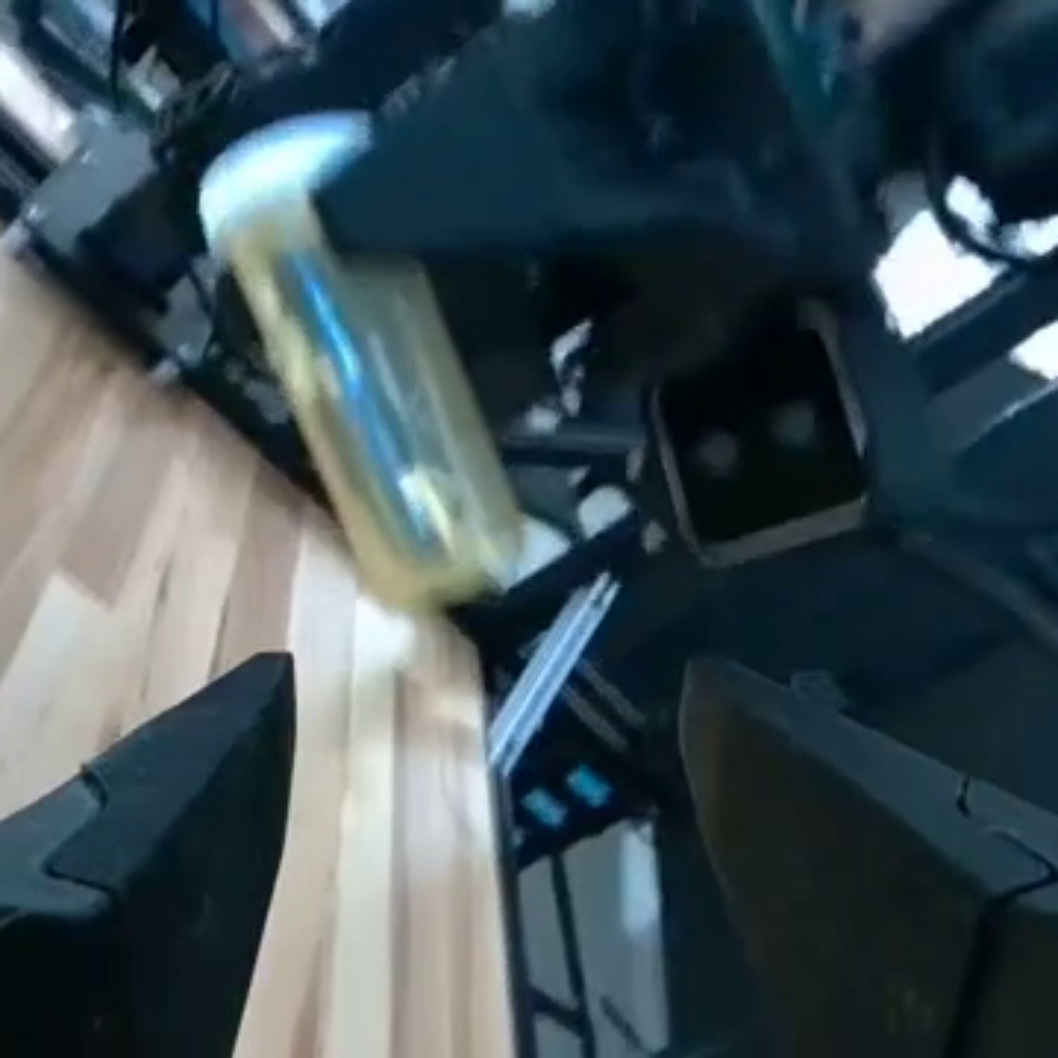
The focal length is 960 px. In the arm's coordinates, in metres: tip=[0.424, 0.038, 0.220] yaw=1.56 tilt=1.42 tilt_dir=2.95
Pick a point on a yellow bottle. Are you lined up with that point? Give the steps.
Yellow bottle: at (354, 371)
Spot straight below the gripper: left of the picture
Gap right in the picture: about -0.028 m (measured parallel to the ground, though from here the point appears right of the landing spot)
Gap up in the picture: about 0.050 m
Picture right, in the arm's axes = (cos(yaw), sin(yaw)) = (cos(1.56), sin(1.56)) = (0.011, 1.000)
Picture up, in the arm's axes = (-sin(yaw), cos(yaw)) = (-1.000, 0.011)
Move = gap right * picture right + gap up * picture up = -0.028 * (0.011, 1.000) + 0.050 * (-1.000, 0.011) = (-0.050, -0.027) m
Target = tip + move = (0.424, 0.038) + (-0.050, -0.027) = (0.374, 0.011) m
Length of the move = sqrt((-0.050)^2 + (-0.027)^2) = 0.057 m
Lined up (within 0.02 m)? 0.057 >= 0.02, so no
